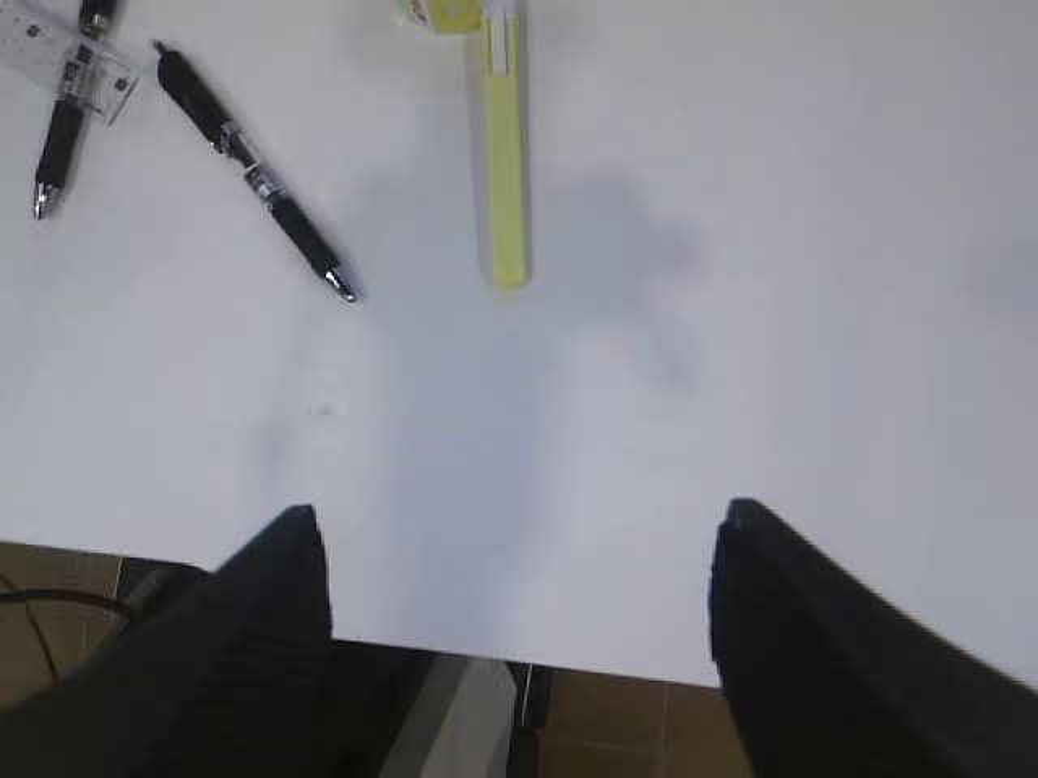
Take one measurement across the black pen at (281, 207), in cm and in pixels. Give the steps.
True size ≈ 14.1 cm
Edge pixels: (160, 56), (356, 301)
Size in the image = sqrt((356 - 160)^2 + (301 - 56)^2) = 314 px
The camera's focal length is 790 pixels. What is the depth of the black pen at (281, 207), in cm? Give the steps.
Depth = focal length * true size / size in the image = 790 * 14.1 / 314 = 35.5 cm
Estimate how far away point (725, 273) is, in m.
0.34
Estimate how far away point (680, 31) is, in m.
0.35
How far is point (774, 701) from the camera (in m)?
0.10
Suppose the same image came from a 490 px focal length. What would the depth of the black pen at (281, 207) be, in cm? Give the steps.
Depth = focal length * true size / size in the image = 490 * 14.1 / 314 = 22.0 cm
